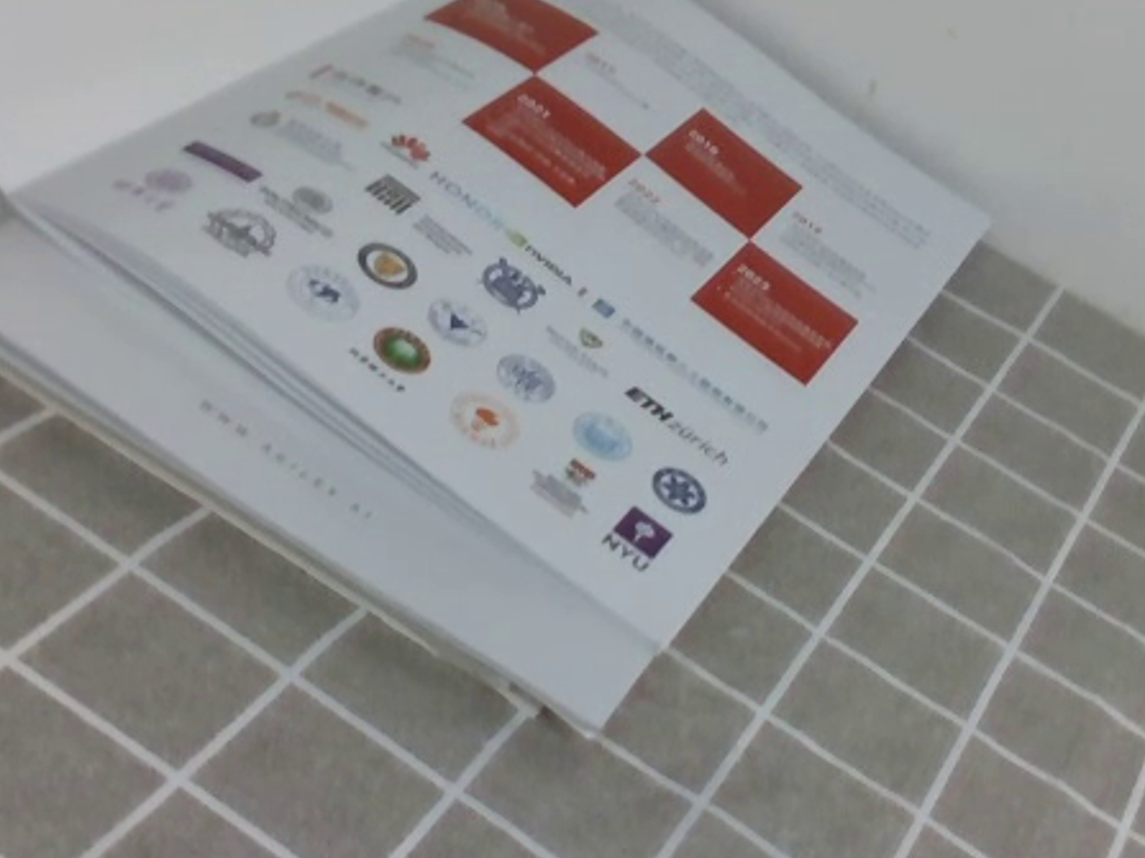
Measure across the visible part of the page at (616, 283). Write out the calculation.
Actual span ≈ 20.5 cm
Edges: (292, 58), (830, 432)
Apparent span = √((830 - 292)² + (432 - 58)²) = 655 px
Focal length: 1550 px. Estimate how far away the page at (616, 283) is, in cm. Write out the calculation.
Distance from the camera = focal length × actual span / apparent span = 1550 × 20.5 / 655 = 48.5 cm
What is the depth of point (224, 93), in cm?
46.8
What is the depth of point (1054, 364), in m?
0.559
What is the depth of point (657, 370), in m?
0.457
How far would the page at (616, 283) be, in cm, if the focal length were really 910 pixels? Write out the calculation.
Distance from the camera = focal length × actual span / apparent span = 910 × 20.5 / 655 = 28.5 cm
